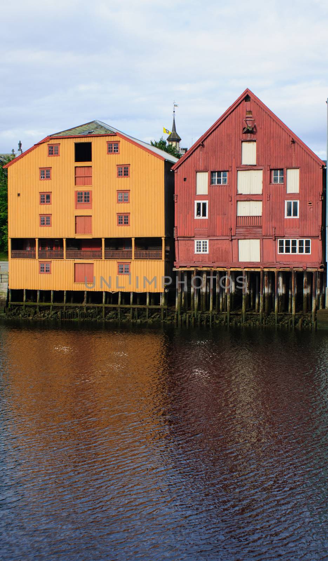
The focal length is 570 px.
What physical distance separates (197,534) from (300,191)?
2889 centimetres

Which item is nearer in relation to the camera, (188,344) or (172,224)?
(188,344)

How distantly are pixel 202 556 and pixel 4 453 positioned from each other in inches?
298

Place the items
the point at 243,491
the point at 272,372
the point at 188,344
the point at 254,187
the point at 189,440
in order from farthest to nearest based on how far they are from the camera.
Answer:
the point at 254,187 > the point at 188,344 > the point at 272,372 > the point at 189,440 > the point at 243,491

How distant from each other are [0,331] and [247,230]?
18276 mm

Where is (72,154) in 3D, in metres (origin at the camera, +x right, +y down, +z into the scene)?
(-7.03, -9.67, 43.53)

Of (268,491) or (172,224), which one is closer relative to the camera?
(268,491)

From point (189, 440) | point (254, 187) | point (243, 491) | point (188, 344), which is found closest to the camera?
point (243, 491)

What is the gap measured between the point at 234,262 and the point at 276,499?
86.3ft

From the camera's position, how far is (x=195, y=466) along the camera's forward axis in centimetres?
1634

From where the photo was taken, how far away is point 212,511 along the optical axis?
45.8ft

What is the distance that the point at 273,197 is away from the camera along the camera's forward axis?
3866cm

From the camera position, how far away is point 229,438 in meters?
18.4

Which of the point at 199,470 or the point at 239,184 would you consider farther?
the point at 239,184

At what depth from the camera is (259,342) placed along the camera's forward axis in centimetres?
3300

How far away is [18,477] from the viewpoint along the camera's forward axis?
15688 millimetres

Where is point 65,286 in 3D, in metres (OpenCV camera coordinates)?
(-7.69, 0.51, 44.41)

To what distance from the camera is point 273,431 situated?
1908 centimetres

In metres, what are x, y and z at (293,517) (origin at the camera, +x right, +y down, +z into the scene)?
(3.10, 5.67, 13.62)

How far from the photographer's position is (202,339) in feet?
113

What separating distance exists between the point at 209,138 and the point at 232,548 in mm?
31696

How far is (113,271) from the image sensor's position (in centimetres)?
4309

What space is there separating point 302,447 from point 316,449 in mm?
429
